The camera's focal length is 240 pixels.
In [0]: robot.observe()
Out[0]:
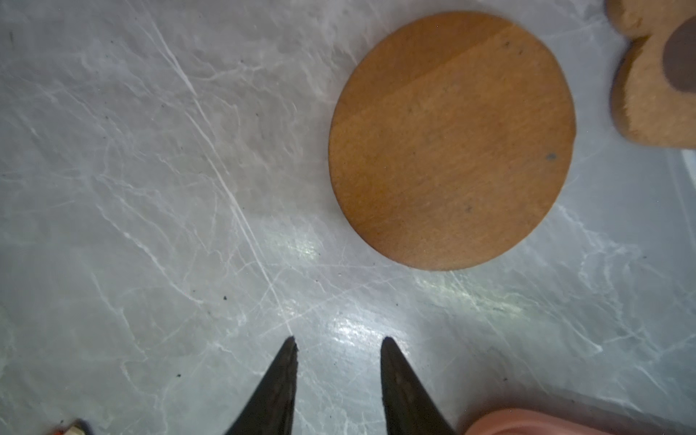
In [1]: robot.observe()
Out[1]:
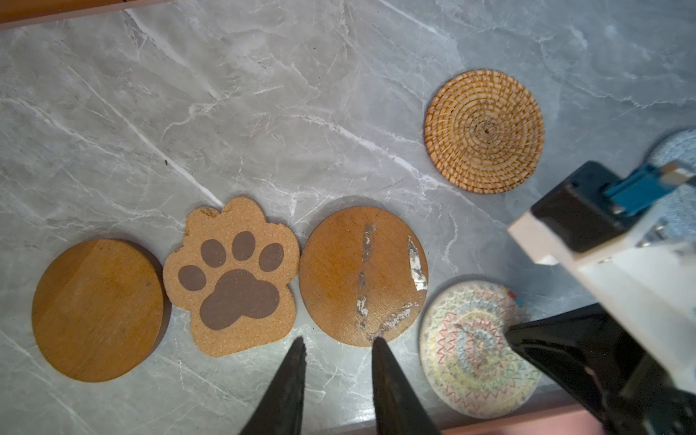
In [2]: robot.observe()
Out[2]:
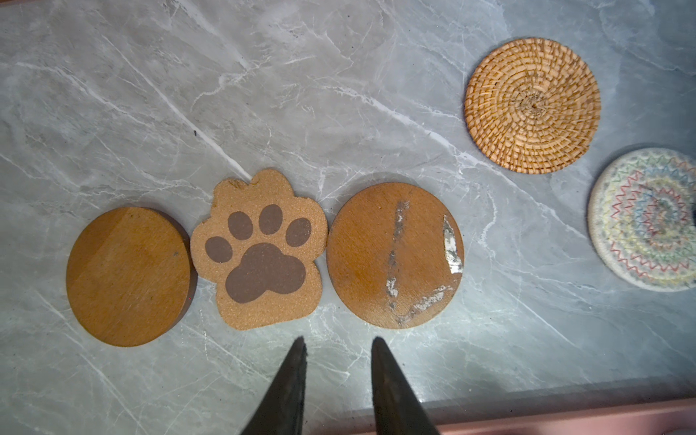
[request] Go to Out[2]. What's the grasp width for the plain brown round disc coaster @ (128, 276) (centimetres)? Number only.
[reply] 11.2
